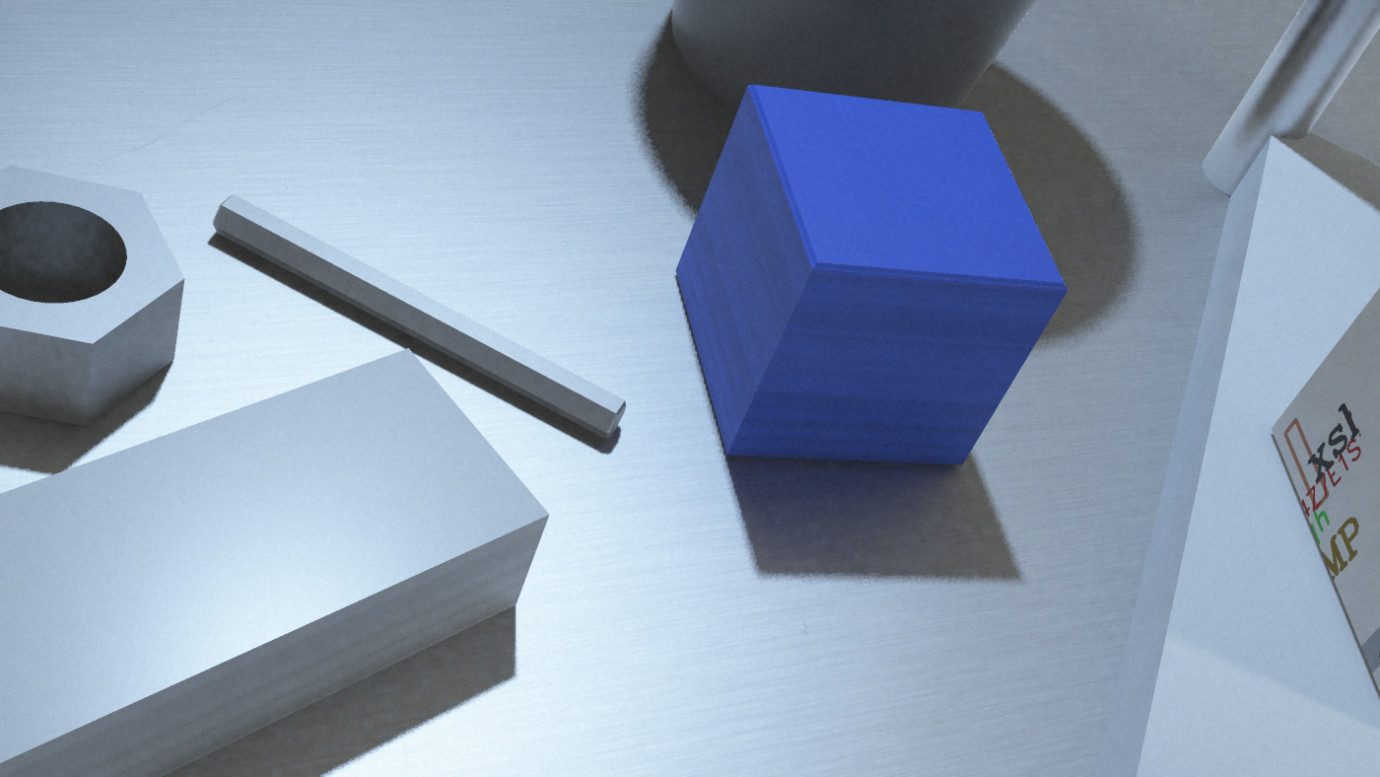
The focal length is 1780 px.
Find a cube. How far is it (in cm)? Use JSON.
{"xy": [862, 279], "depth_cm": 25.9}
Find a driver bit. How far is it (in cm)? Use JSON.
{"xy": [420, 316], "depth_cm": 27.8}
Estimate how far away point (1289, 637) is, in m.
0.267
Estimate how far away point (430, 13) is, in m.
0.343
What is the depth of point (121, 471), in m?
0.222
